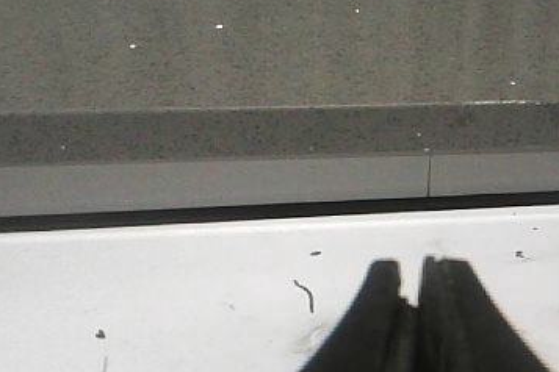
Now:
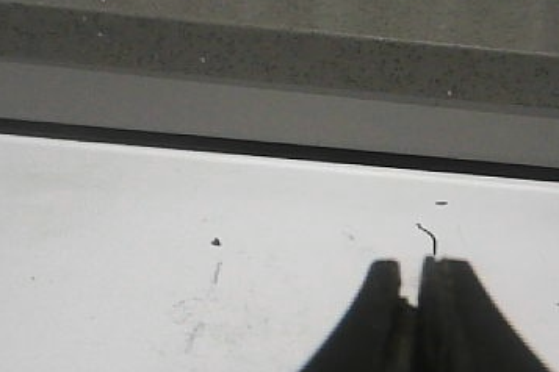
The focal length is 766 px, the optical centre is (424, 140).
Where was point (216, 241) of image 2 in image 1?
[100, 333]
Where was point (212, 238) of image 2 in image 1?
[95, 330]
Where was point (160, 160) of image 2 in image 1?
[35, 247]
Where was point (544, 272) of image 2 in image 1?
hidden
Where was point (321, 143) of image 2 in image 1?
[195, 205]
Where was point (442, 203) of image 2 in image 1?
[316, 254]
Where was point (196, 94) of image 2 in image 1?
[62, 178]
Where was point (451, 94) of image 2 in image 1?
[313, 149]
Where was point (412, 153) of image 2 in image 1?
[284, 204]
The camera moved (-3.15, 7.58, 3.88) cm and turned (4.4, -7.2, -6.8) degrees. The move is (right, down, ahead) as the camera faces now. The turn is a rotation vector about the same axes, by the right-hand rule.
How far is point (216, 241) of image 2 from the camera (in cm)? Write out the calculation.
Same point in image 1: (100, 333)
Lens distortion: small
Without the rotation = (100, 333) rotated by (-4.4, 7.2, 6.8) degrees = (180, 353)
Parallax in y = 353 - 241 = 112 px
Pixels from centre = 353 - 140 = 213 px
Depth = (focal length * move down - pixels from centre * move ahead) / parallax = (766 * 7.58 - 213 * 3.88) / 112 = (5806.28 - 826.44) / 112 = 4979.84 / 112 = 44.5 cm
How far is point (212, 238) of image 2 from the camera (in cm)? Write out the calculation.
Same point in image 1: (95, 330)
Lens distortion: small
Without the rotation = (95, 330) rotated by (-4.4, 7.2, 6.8) degrees = (176, 349)
Parallax in y = 349 - 238 = 111 px
Pixels from centre = 349 - 140 = 209 px
Depth = (focal length * move down - pixels from centre * move ahead) / parallax = (766 * 7.58 - 209 * 3.88) / 111 = (5806.28 - 810.92) / 111 = 4995.36 / 111 = 45.0 cm
